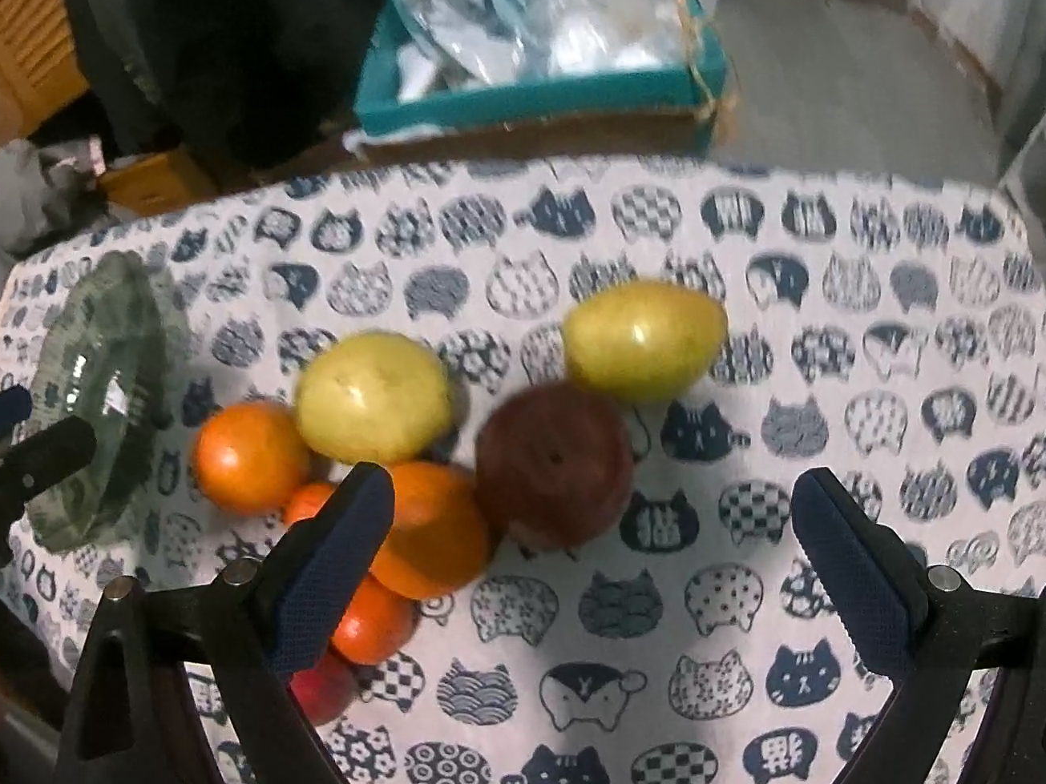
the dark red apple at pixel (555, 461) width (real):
6.5 cm
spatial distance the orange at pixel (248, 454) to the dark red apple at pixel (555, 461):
14.1 cm
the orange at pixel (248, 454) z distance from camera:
18.1 cm
